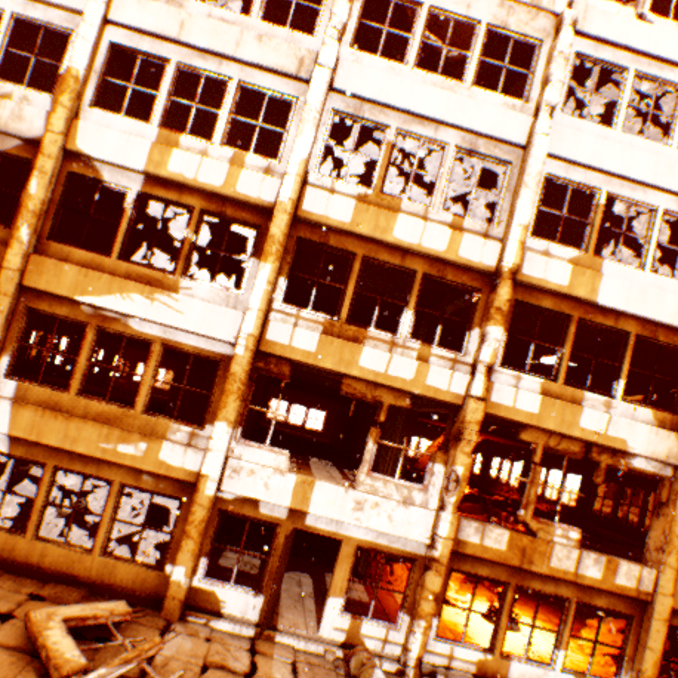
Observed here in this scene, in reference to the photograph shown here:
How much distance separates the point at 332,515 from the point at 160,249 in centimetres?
1170

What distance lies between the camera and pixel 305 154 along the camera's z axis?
34.3 feet

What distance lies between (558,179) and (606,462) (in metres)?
6.45

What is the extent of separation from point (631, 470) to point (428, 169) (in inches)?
354

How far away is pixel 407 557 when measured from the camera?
9.84m

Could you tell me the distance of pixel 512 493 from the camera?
86.3 ft

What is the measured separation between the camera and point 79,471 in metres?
9.16

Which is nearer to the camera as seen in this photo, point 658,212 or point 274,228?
point 274,228

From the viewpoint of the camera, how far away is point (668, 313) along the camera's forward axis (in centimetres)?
1124

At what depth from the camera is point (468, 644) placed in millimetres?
9751

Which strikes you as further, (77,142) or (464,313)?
(464,313)

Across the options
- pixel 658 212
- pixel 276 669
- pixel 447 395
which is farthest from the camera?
pixel 658 212

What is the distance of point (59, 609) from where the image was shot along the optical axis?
7.19m

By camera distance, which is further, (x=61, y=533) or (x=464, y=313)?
(x=464, y=313)

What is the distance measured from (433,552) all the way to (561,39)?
1166cm

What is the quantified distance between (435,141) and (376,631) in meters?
10.7

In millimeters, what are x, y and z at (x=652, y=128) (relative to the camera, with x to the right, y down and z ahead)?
(8740, -5836, 14639)

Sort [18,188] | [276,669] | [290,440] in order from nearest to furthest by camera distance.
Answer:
[276,669] < [18,188] < [290,440]

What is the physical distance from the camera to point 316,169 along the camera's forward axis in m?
10.8

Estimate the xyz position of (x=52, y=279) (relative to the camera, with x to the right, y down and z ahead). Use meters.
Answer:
(-5.94, -1.21, 9.54)

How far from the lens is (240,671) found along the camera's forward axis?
24.9ft

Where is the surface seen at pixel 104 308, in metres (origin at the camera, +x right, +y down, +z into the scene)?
(-4.95, -0.61, 9.71)

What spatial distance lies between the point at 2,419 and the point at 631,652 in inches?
556
